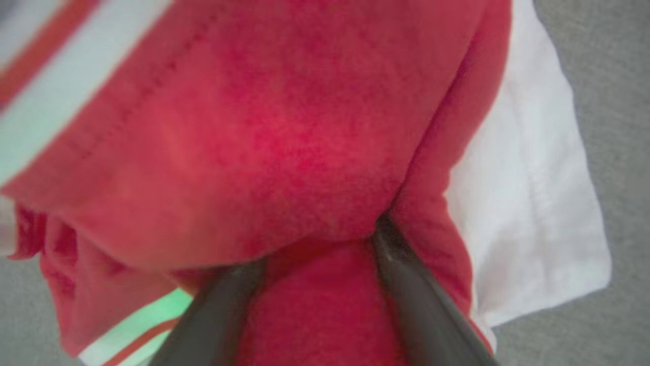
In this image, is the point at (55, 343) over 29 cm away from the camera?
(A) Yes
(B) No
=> (B)
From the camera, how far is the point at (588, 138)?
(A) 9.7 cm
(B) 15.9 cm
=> (A)
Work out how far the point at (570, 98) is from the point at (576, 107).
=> 0.5 cm.
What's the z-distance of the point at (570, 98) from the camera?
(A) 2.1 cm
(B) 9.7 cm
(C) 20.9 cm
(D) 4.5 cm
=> (B)
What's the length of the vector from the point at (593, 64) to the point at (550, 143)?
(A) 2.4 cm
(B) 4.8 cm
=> (B)
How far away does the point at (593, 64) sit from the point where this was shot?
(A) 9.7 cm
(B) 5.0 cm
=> (A)
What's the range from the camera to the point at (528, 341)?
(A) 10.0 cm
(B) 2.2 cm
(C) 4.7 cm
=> (A)
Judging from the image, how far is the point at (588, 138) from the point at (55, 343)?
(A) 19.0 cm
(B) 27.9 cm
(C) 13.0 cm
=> (B)
